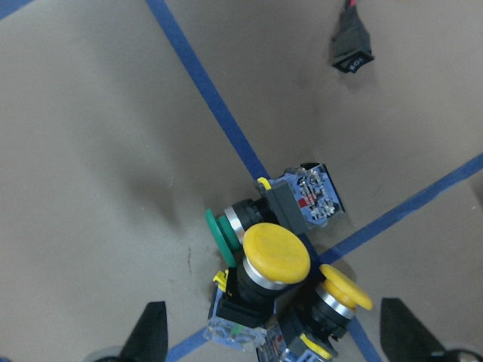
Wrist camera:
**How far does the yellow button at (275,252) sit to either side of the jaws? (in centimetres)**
Right: 0.4 centimeters

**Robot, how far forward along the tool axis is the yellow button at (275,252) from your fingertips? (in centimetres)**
2.4 centimeters

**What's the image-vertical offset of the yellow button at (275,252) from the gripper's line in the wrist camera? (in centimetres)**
Up: 1.8 centimeters

